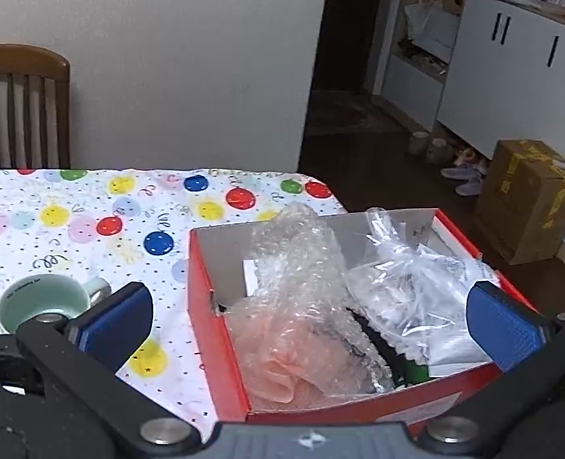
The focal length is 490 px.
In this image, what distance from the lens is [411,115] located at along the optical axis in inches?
118.08

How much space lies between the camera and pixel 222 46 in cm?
133.0

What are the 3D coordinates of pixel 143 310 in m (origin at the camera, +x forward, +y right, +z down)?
(0.134, -0.039, 0.023)

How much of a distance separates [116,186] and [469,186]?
6.970ft

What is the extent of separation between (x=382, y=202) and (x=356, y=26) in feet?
4.900

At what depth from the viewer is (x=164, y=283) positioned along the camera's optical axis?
1.788 feet

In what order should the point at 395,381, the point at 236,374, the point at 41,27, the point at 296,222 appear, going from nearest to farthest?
the point at 236,374, the point at 395,381, the point at 296,222, the point at 41,27

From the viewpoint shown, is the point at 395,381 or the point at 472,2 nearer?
the point at 395,381

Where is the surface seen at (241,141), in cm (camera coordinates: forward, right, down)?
(153.8, -13.2, -27.6)

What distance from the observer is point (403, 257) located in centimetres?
44.1

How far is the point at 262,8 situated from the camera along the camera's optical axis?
4.265 ft

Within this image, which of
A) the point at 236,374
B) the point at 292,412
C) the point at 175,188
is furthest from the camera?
the point at 175,188

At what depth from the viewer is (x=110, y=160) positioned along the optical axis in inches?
56.05

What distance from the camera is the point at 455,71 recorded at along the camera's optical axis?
99.23 inches

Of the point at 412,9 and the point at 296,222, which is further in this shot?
the point at 412,9

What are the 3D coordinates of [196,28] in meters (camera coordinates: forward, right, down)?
(1.276, -0.246, -0.555)

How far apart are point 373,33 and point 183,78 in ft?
7.236

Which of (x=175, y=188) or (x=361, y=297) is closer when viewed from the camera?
(x=361, y=297)

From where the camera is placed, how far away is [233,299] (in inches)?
20.53

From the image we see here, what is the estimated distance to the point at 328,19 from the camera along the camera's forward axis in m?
2.989

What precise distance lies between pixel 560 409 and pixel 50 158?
1.413m

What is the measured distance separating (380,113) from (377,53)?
0.426 meters

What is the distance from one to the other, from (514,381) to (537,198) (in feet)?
6.348
